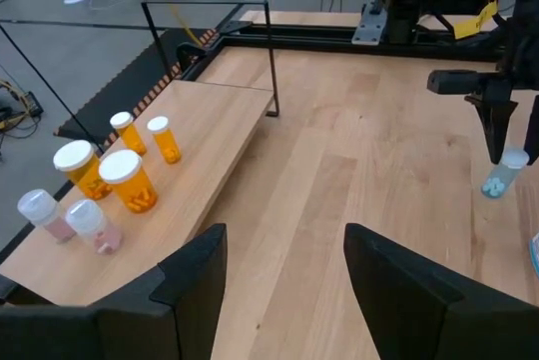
Input: If you had to nudge the tiny pale blue medicine bottle at (515, 158) out of the gripper's reach, which direction, right or left, in the camera frame would you nudge it?
Output: Right
Input: If a conveyor moved the tiny pale blue medicine bottle at (515, 158) sideways until it reached the gripper, would it carry the tiny pale blue medicine bottle at (515, 158) right or left in the camera image?
Output: Left
